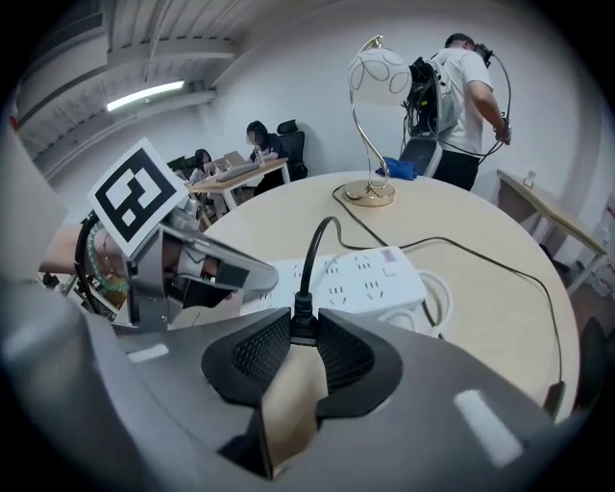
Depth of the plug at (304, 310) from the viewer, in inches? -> 4.1 in.
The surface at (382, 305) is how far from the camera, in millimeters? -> 136 mm.
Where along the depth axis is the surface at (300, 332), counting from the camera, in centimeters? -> 10.1 cm.
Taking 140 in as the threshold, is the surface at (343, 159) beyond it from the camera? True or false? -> False.
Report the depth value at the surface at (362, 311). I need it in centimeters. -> 13.5 cm.
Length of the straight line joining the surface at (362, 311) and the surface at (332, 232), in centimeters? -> 18.0 cm.
